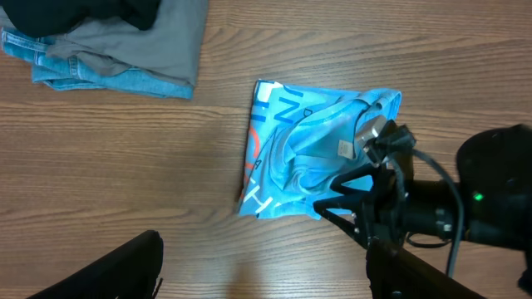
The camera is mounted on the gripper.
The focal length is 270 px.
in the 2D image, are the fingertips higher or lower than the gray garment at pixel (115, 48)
The fingertips are lower in the 2D image.

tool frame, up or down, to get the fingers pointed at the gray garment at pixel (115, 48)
Move the gripper up.

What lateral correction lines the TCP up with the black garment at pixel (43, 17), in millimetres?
I'd say 250 mm to the left.

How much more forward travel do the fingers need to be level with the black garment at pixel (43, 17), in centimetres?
26.2 cm ahead.

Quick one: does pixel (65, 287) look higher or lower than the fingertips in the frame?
In the frame, pixel (65, 287) appears lower than the fingertips.

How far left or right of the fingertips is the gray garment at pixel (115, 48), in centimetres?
Looks like 19.4 cm to the left.

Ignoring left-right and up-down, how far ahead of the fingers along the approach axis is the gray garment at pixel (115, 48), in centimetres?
Something like 29.2 cm.

